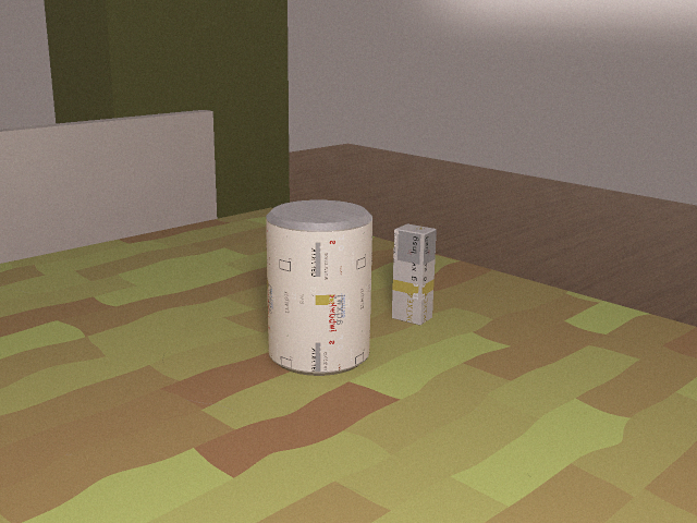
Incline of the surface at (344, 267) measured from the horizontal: 90 deg
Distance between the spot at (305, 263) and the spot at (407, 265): 0.134 metres
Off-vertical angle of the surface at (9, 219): 0 deg
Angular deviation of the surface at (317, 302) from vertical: 0 deg
